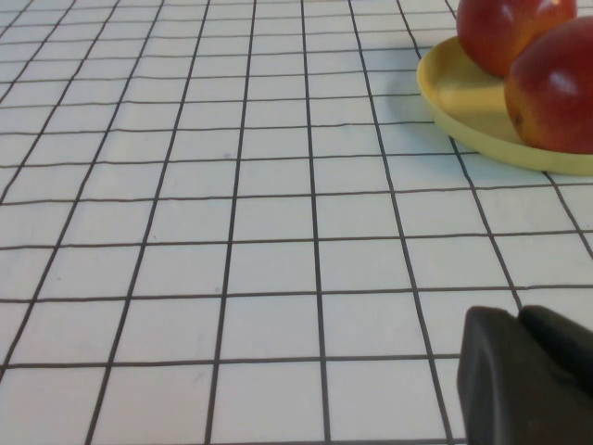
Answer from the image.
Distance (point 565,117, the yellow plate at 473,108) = 9.8 centimeters
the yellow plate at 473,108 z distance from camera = 41.2 centimeters
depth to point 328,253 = 30.9 centimeters
